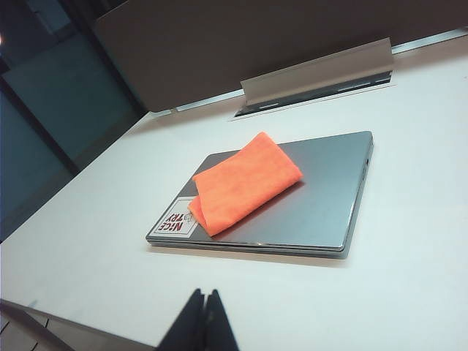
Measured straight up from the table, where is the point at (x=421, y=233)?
It's 0.0cm up.
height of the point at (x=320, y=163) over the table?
Its height is 2.0cm.
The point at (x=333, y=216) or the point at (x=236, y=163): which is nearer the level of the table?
The point at (x=333, y=216) is lower.
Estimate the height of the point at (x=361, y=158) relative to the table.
Its height is 1.9cm.
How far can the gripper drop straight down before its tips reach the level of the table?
The tips are 22.6cm up.
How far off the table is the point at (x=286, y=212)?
Its height is 1.9cm.
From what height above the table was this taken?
The camera is at 29.7cm.
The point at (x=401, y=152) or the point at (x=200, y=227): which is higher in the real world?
The point at (x=200, y=227) is higher.
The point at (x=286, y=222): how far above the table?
Its height is 1.9cm.
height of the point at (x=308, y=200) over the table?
Its height is 1.9cm.
